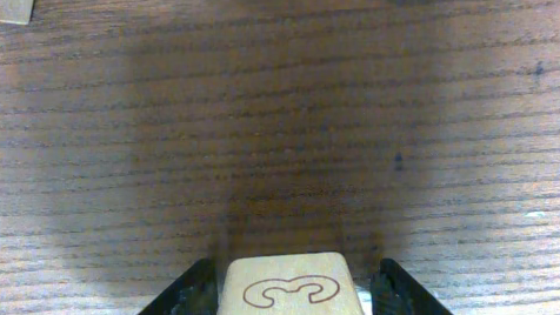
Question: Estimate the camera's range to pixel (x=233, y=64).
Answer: around 8.5 cm

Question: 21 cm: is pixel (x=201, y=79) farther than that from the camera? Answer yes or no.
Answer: no

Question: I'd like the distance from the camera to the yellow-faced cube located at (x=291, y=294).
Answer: around 8.0 cm

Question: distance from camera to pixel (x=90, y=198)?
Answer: around 9.2 cm

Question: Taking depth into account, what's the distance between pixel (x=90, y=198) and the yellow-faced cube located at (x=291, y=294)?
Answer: around 5.3 cm

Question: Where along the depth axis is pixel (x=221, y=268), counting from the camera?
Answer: around 9.7 cm

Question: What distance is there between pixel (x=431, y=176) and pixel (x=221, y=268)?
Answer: around 5.6 cm

